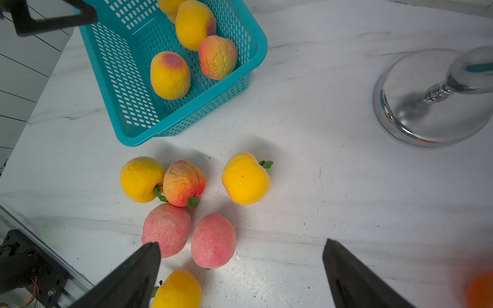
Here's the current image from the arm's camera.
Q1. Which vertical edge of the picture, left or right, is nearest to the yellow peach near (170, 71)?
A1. left

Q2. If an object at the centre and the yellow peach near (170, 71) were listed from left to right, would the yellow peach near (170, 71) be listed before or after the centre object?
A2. before

